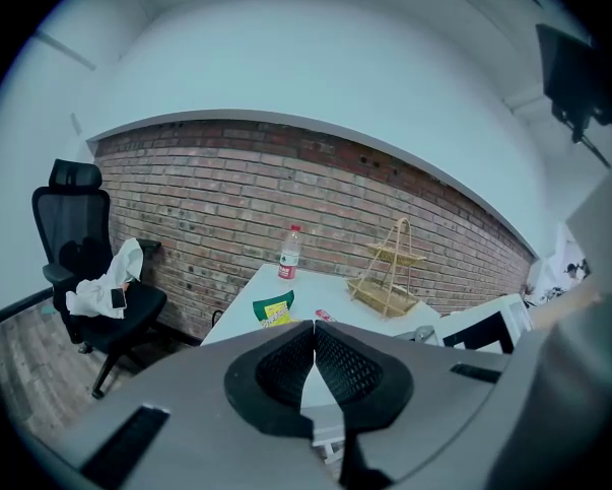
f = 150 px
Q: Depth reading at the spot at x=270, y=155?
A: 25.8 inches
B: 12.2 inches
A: A
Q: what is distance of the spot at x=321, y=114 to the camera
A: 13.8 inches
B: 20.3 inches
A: B
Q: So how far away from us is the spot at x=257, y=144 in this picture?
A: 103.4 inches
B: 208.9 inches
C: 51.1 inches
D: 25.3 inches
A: D
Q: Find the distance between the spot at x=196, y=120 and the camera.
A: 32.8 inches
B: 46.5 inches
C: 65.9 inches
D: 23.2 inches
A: D
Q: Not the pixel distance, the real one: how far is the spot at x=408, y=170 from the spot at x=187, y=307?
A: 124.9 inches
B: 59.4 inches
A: B
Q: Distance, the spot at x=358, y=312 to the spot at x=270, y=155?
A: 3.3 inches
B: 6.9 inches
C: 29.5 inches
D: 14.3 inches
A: C
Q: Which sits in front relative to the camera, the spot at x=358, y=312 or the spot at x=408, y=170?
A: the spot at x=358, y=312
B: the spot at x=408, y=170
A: A
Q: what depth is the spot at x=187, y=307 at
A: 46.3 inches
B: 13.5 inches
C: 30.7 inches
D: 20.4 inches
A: C
